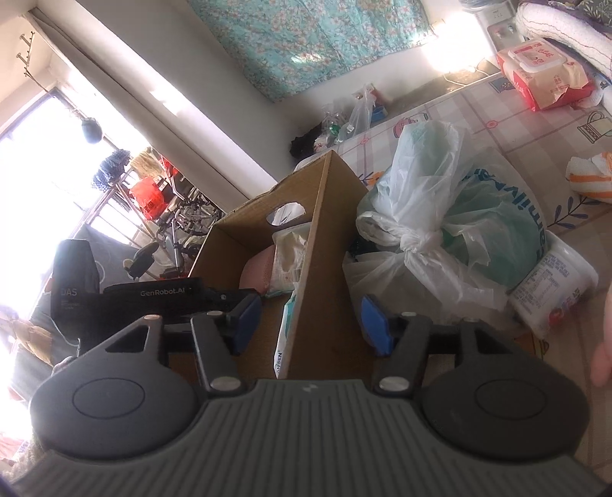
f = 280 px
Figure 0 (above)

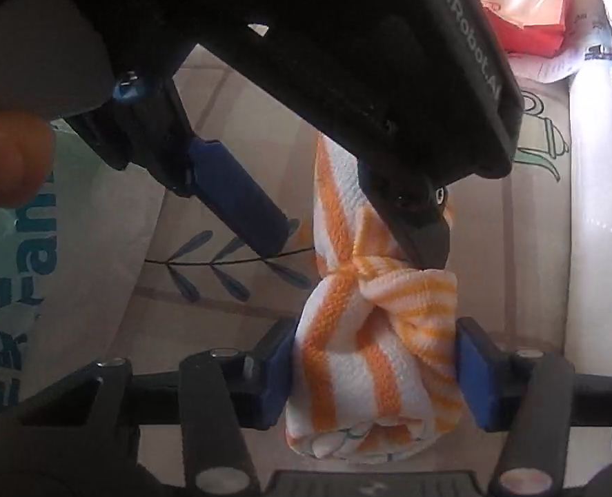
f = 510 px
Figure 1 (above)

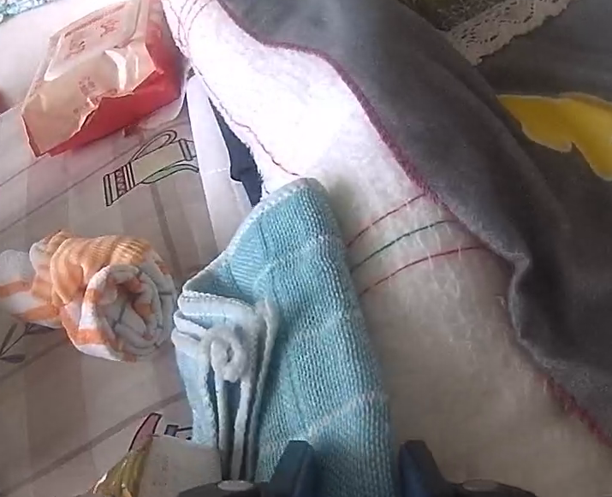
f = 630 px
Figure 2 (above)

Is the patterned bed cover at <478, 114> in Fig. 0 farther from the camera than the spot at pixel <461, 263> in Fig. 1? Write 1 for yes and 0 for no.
1
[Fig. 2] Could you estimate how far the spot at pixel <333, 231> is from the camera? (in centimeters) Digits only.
20.1
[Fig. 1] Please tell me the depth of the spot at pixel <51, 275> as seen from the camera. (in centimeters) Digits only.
16.5
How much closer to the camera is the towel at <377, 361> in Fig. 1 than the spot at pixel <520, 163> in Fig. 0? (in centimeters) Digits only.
16.2
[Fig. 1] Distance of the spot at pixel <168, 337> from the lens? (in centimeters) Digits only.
19.5
